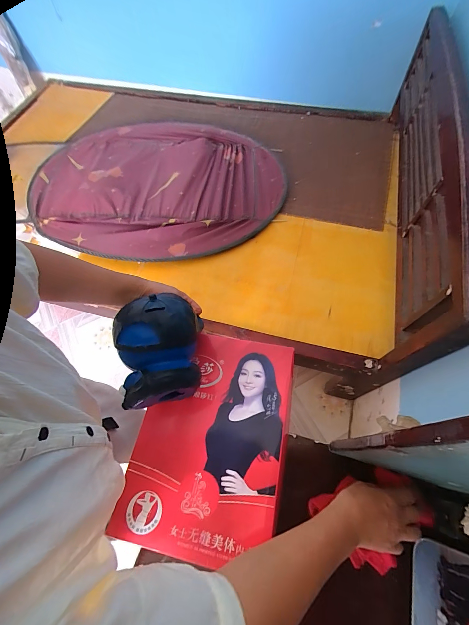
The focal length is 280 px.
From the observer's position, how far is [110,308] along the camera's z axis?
1117 millimetres

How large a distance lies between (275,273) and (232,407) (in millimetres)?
764

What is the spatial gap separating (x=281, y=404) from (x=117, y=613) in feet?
1.088

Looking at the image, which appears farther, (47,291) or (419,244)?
(419,244)

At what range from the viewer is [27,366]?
27.4 centimetres

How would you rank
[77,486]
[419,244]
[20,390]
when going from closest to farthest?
[20,390], [77,486], [419,244]

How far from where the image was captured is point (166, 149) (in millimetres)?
1463

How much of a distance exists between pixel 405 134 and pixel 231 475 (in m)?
1.499

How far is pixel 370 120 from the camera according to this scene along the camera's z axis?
160.4 cm

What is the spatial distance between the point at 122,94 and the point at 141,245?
1.514m

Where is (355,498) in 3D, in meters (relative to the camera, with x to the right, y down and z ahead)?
(0.173, 0.266, 0.400)

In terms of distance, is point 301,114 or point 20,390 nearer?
point 20,390

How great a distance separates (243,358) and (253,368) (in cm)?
2.6

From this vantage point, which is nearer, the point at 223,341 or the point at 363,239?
the point at 223,341

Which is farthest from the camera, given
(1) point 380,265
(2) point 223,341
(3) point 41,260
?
(1) point 380,265

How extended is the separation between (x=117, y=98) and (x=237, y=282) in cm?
190.0

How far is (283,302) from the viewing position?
109.7cm

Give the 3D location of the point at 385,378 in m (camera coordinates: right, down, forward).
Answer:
(0.509, 0.223, 0.945)

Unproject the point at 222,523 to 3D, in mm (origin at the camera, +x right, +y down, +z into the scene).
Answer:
(-17, 310, 411)

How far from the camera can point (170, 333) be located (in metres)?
0.421

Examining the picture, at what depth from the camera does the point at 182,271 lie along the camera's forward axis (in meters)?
1.171

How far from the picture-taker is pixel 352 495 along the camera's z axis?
40.6 centimetres

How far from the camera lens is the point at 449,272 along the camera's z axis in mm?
646
